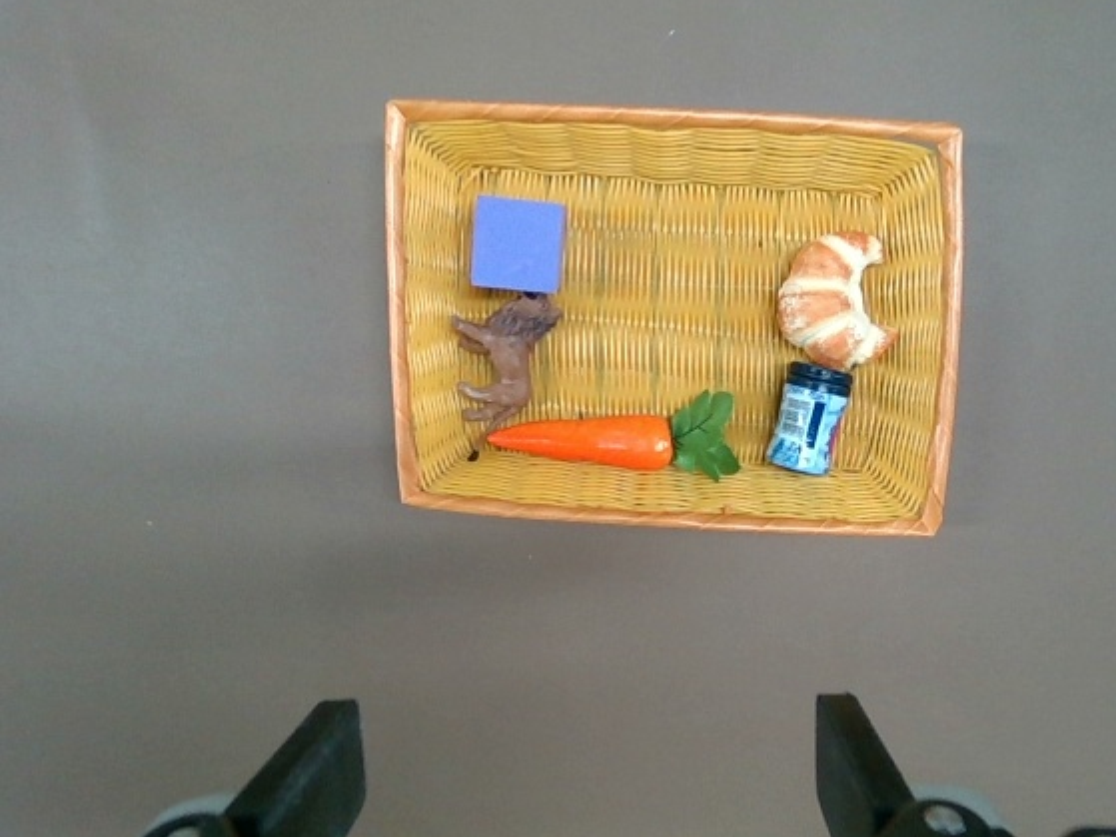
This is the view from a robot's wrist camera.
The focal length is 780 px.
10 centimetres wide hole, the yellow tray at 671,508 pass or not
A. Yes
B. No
B.
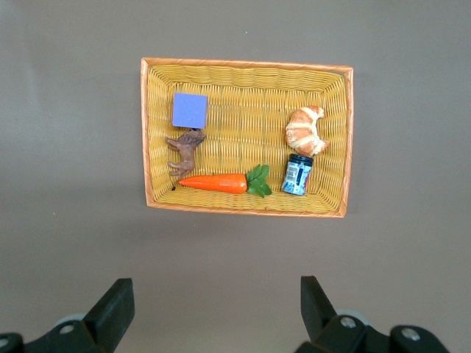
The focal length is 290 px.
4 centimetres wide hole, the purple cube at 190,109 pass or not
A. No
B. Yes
A.
